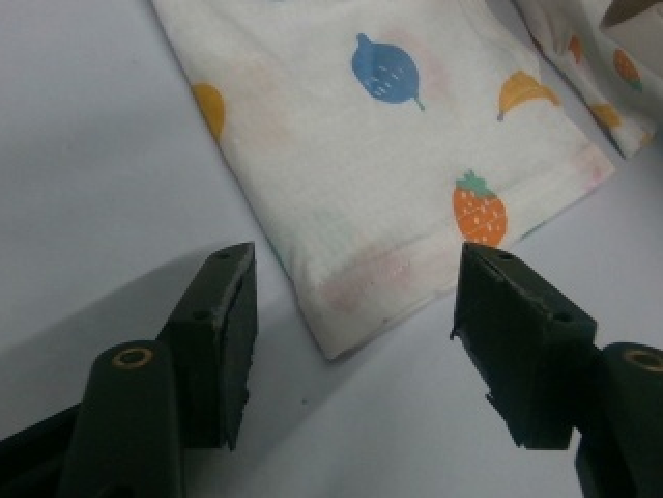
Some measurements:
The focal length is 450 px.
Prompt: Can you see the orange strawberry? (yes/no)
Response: Yes.

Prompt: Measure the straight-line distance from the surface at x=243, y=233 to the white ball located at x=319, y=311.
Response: Not found.

